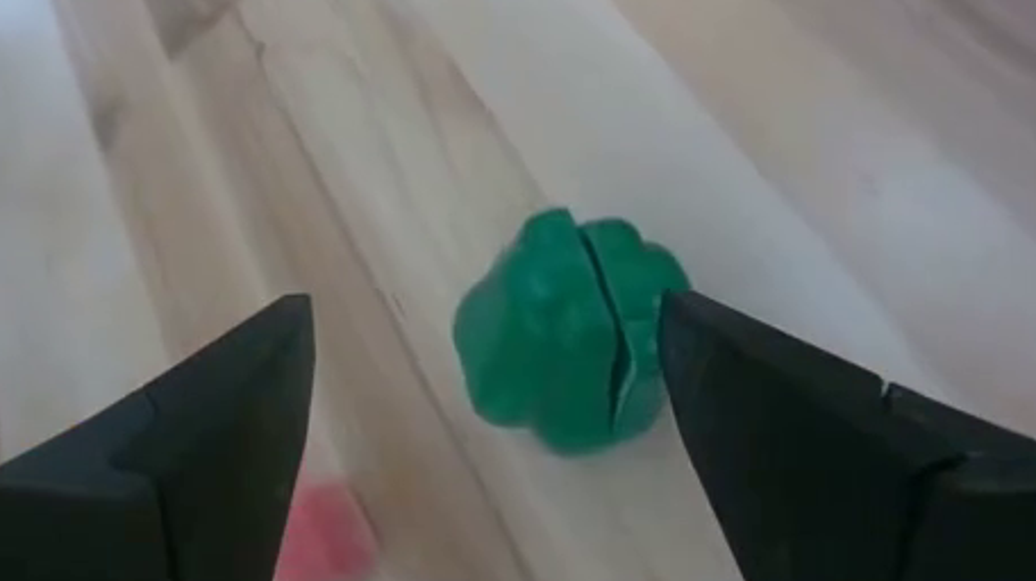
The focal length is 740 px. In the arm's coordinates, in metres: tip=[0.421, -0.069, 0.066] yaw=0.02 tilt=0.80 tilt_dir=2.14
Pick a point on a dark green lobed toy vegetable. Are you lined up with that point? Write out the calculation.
Dark green lobed toy vegetable: pixel (573, 332)
Where the gripper would land if lowered vertically: (548, 337)
Offset right in the picture ≈ 0.005 m
Offset up in the picture ≈ 0.000 m
Picture right, in the arm's axes = (cos(yaw), sin(yaw)) = (cos(0.02), sin(0.02)) = (1.000, 0.020)
Picture up, in the arm's axes = (-sin(yaw), cos(yaw)) = (-0.020, 1.000)
Move = offset right × picture right + offset up × picture up = 0.005 × (1.000, 0.020) + 0.000 × (-0.020, 1.000) = (0.005, 0.000) m
Target = tip + move = (0.421, -0.069) + (0.005, 0.000) = (0.426, -0.069) m
Length of the move = √(0.005² + 0.000²) = 0.005 m
Lined up (within 0.02 m)? 0.005 < 0.02, so yes
